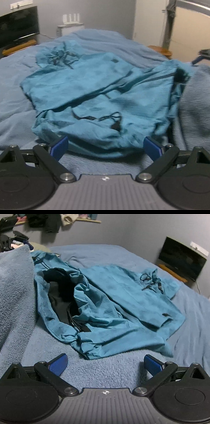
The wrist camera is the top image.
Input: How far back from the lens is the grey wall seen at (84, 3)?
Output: 187.1 cm
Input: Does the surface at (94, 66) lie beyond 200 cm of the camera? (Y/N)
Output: N
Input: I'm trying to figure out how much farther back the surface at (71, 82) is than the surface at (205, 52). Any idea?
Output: 27.9 cm
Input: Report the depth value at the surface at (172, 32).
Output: 157.5 cm
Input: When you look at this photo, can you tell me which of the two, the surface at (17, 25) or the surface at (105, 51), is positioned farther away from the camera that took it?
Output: The surface at (17, 25)
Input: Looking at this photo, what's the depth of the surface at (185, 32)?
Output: 140.1 cm
